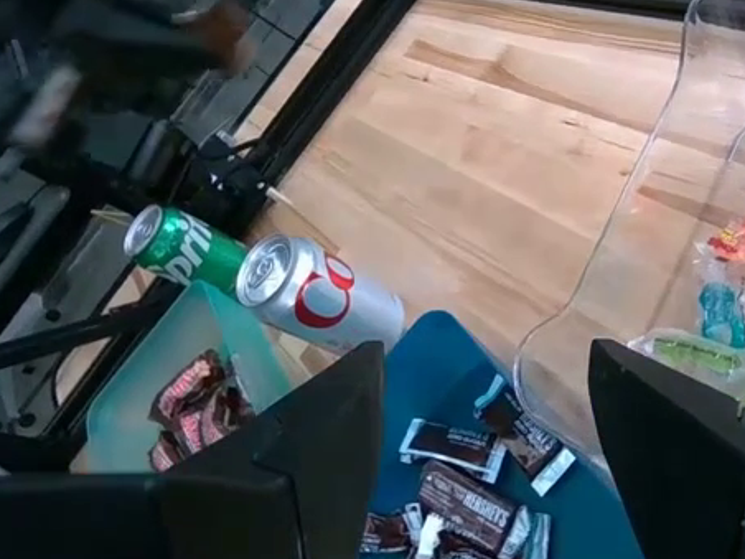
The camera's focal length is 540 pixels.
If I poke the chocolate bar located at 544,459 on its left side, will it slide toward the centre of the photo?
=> no
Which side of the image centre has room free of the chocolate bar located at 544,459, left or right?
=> left
